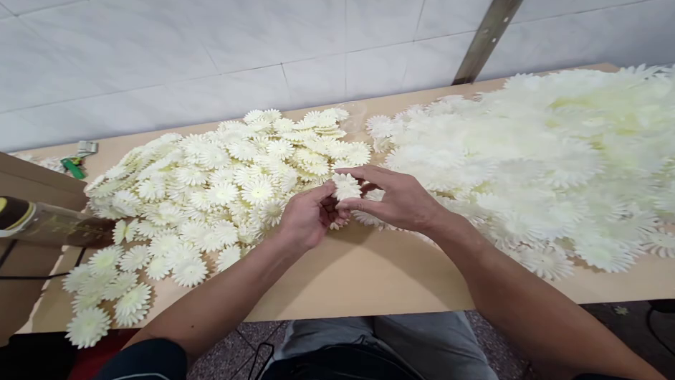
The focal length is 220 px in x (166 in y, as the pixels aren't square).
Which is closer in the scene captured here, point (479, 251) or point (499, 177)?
point (479, 251)

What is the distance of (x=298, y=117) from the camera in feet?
1.839

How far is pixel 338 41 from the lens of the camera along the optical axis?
0.459m

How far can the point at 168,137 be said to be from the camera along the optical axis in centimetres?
53.1

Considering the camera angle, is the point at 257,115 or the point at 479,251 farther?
the point at 257,115

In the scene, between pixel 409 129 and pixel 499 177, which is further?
pixel 409 129

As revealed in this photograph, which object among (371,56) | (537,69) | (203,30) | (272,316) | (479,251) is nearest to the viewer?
(479,251)

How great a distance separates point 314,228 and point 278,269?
8.5 centimetres

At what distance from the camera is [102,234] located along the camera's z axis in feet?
1.187

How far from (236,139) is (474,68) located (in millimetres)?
625

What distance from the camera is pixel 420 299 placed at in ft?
1.129

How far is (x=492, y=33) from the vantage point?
506 mm

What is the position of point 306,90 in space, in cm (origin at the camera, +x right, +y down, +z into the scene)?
(-8.3, -35.2, 56.6)

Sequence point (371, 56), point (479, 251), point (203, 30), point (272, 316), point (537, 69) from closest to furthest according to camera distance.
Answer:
point (479, 251)
point (272, 316)
point (203, 30)
point (371, 56)
point (537, 69)

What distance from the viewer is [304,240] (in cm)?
30.4

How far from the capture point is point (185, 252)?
0.360m

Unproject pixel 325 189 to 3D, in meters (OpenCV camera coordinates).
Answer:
(-0.019, -0.001, 0.321)

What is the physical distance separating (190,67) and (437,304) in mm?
747

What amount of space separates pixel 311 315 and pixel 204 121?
687 millimetres

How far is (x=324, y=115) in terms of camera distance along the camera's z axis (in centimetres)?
54.7

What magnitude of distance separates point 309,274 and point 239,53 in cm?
60.0

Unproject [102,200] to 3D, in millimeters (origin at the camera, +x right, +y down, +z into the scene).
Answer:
(-514, 34, 412)

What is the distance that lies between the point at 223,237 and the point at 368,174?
284 millimetres
